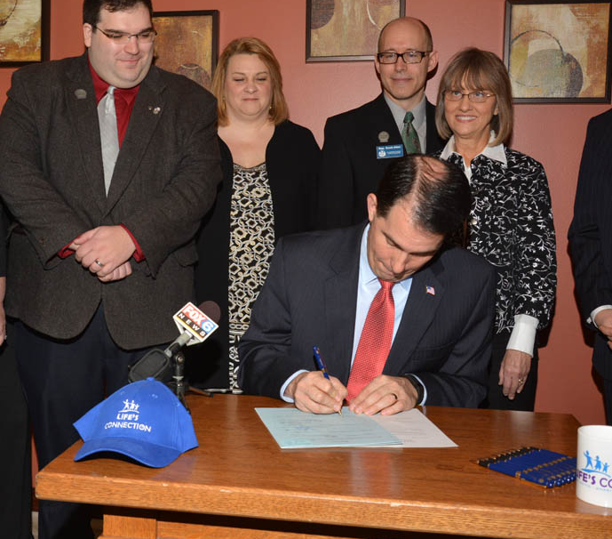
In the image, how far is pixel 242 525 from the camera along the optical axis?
1.41 m

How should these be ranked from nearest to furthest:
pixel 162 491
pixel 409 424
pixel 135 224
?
1. pixel 162 491
2. pixel 409 424
3. pixel 135 224

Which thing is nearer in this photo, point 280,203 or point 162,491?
point 162,491

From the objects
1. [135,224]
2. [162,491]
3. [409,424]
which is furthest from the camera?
[135,224]

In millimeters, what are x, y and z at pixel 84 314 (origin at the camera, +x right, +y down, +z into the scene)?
(-706, 142, 2438)

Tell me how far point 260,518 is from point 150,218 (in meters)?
1.25

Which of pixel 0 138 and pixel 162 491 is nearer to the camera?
pixel 162 491

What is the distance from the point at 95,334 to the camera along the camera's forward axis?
8.22 ft

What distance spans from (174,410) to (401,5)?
231 centimetres

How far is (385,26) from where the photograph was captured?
3.10 metres

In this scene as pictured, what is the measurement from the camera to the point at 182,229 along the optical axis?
2.48m

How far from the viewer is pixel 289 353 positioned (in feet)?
6.78

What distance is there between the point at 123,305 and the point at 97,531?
1.39m

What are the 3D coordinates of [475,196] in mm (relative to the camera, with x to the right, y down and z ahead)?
(600, -259, 2626)

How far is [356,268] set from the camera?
6.64 ft

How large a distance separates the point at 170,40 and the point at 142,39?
97 cm

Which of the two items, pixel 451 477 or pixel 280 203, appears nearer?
pixel 451 477

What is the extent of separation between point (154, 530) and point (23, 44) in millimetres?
2821

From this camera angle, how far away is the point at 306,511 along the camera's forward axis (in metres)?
1.31

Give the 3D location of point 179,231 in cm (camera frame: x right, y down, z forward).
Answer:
(-41, -12, 247)

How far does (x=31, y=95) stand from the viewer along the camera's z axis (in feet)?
8.18

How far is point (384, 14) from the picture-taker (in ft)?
10.6

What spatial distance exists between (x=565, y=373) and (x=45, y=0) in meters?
2.91
